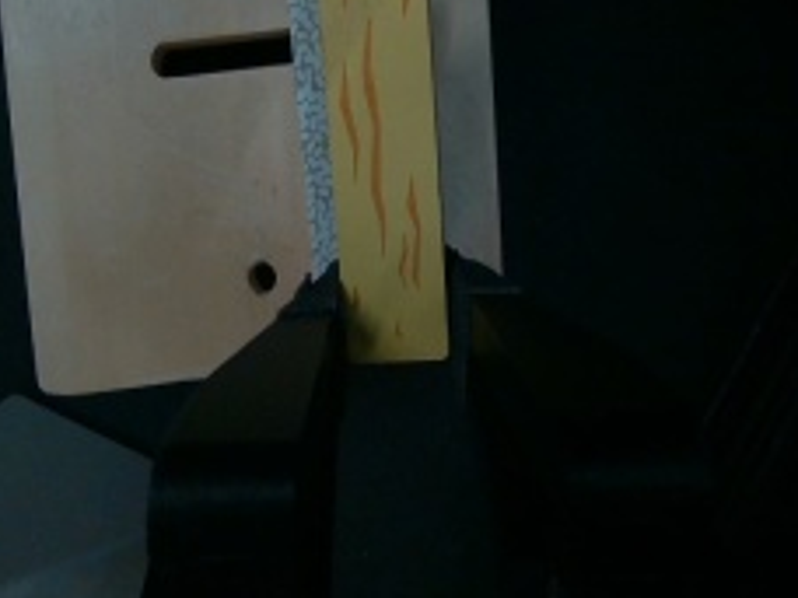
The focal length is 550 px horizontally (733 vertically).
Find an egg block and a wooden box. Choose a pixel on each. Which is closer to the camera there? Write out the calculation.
Egg block: pixel (383, 106), depth ≈ 11.9 cm
Wooden box: pixel (148, 89), depth ≈ 16.5 cm
Comparison: 11.9 < 16.5
Answer: egg block
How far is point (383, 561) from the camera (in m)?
0.30
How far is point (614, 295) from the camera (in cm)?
30.0
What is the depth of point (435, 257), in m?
0.12
